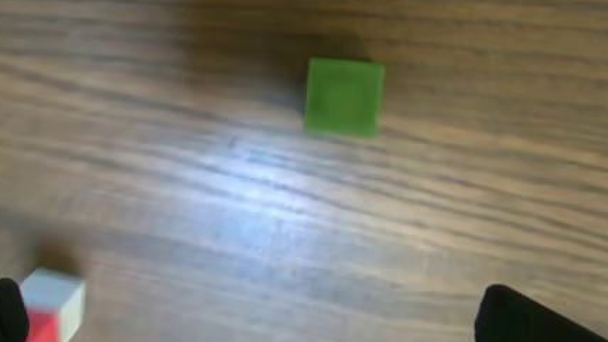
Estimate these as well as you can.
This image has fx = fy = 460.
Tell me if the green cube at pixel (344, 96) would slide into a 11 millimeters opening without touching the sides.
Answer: no
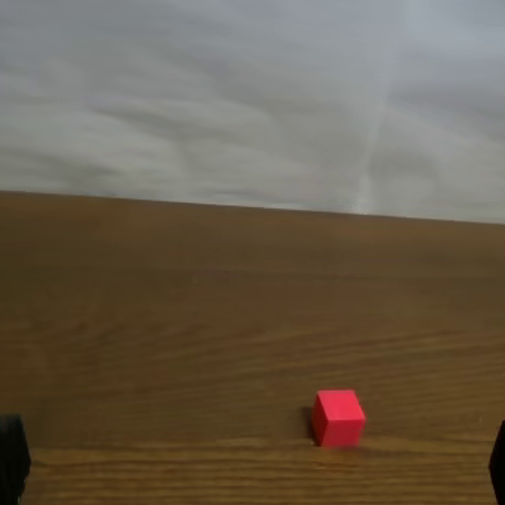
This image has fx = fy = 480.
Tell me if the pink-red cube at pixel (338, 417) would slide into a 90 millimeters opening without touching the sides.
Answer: yes
